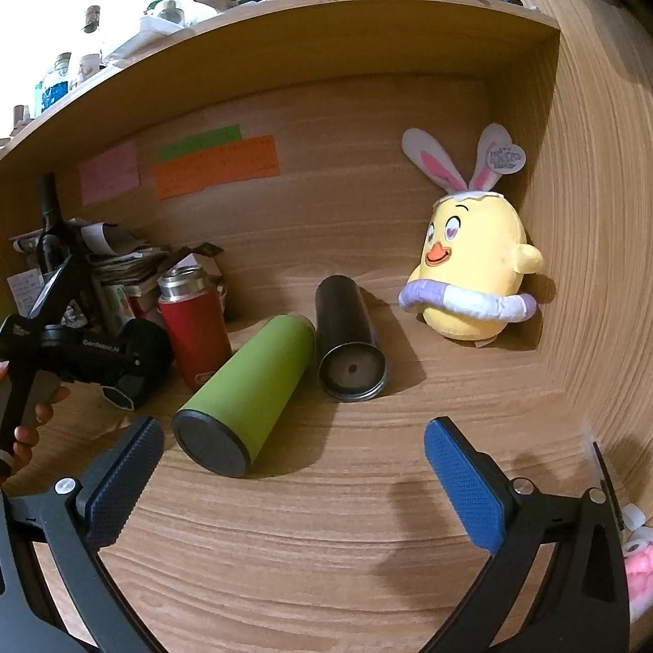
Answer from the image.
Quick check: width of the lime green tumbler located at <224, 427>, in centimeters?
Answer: around 6.1 cm
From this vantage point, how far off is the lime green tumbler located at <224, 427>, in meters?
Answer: around 0.191 m
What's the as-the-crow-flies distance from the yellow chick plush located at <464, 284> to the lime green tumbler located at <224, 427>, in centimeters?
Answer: around 25.9 cm
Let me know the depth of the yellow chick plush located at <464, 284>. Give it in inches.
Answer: around 10.9 in
